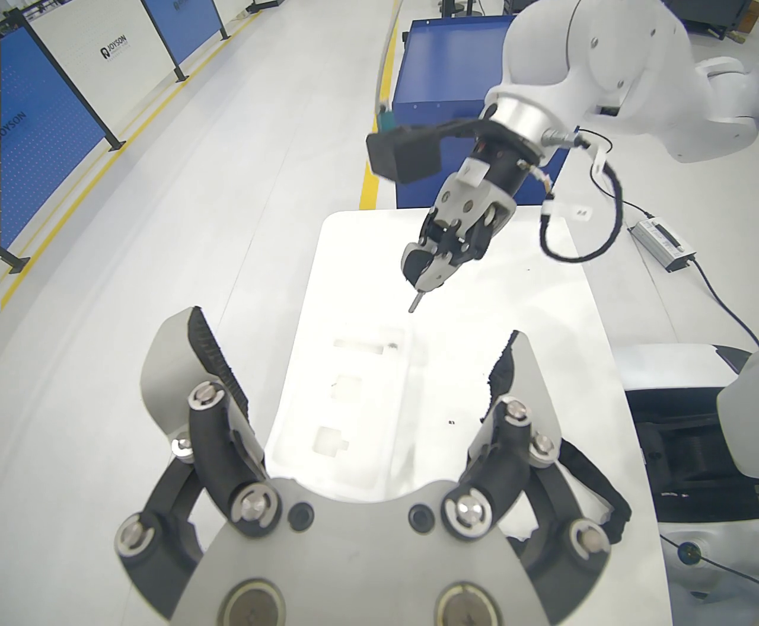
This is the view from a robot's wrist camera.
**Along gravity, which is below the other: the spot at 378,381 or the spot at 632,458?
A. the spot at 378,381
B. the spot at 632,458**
B.

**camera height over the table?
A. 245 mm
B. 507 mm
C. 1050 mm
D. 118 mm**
B.

